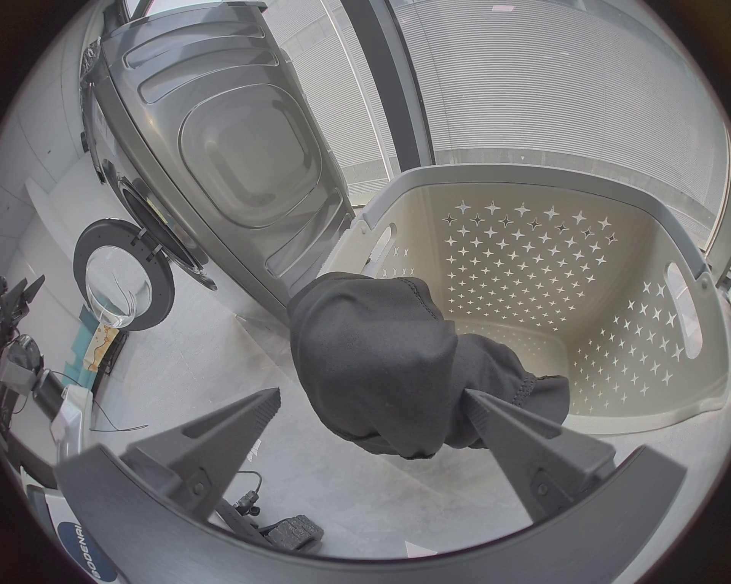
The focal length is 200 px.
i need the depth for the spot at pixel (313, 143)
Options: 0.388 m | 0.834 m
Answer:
0.388 m
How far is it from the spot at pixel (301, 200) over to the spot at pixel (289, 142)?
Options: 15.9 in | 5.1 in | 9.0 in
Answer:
5.1 in
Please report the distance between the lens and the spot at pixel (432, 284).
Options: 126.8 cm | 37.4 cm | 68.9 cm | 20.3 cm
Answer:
37.4 cm
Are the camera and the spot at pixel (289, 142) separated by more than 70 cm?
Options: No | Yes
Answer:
No
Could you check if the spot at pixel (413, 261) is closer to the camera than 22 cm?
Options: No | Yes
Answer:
No
